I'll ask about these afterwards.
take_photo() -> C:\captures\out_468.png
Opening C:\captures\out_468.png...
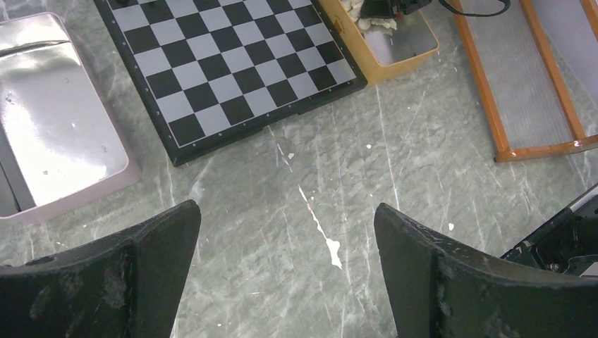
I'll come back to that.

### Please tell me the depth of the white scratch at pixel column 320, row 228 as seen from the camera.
Estimated at 37.5 cm.

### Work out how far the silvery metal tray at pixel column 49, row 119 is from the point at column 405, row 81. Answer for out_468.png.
Straight line: 46.9 cm.

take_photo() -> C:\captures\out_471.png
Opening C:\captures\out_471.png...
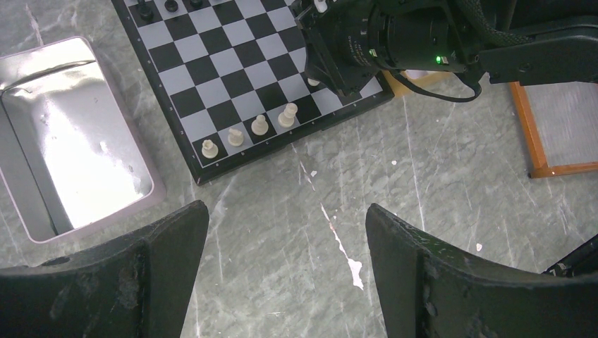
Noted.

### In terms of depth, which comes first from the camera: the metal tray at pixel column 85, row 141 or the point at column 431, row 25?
I'd say the point at column 431, row 25.

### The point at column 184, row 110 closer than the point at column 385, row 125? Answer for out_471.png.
Yes

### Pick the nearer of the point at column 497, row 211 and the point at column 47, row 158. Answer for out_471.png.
I'd say the point at column 47, row 158.

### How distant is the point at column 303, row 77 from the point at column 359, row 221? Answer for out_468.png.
About 20.4 cm apart.

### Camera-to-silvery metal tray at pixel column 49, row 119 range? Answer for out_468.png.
33.1 cm or so.

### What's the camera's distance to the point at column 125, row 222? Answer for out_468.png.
Maybe 32.3 cm.

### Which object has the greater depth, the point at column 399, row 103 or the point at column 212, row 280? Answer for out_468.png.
The point at column 399, row 103, it's more distant.

